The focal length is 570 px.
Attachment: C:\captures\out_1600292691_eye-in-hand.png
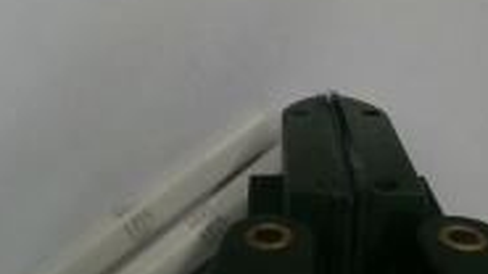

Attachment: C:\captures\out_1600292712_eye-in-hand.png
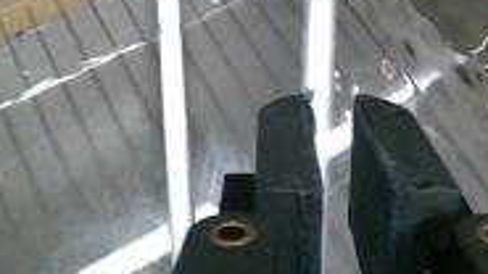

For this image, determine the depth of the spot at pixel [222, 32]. 197 millimeters
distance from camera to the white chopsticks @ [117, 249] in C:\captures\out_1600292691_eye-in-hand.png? 98 millimeters
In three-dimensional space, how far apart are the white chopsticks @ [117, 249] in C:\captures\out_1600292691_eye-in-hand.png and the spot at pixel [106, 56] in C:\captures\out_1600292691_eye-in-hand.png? 48 millimeters
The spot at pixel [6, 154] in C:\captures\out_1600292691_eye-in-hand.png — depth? 119 millimeters
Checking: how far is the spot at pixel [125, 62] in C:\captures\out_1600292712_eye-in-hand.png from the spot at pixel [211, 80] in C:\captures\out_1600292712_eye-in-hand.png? 30 millimeters
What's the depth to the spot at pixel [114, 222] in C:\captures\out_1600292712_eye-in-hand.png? 175 millimeters
